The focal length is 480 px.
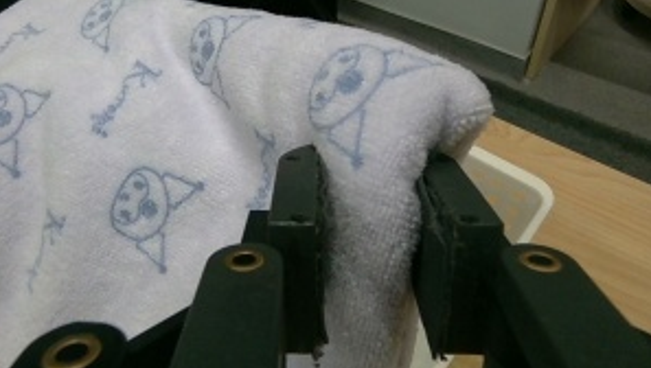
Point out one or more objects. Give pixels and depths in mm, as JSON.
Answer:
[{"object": "towel", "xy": [80, 180], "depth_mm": 123}]

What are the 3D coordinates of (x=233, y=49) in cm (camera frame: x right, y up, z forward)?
(-2.4, 3.5, 12.2)

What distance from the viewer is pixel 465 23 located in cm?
142.1

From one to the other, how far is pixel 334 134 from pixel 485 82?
4.690ft

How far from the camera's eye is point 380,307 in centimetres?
9.1

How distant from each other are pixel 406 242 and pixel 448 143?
0.023 metres

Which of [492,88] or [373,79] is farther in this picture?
[492,88]

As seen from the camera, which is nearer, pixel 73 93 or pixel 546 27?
pixel 73 93

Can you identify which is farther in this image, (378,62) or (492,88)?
(492,88)

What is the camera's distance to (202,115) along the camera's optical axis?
121mm

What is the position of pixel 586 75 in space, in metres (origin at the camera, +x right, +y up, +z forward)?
(0.778, 0.324, 1.402)

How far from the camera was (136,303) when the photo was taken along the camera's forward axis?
0.112 meters

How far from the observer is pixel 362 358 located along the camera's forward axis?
0.300 ft

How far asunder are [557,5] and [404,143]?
1.383m

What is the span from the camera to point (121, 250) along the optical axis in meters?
0.119

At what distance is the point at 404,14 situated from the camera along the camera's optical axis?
1.546 metres

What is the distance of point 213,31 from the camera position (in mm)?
128

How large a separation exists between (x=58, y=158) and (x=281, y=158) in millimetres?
71
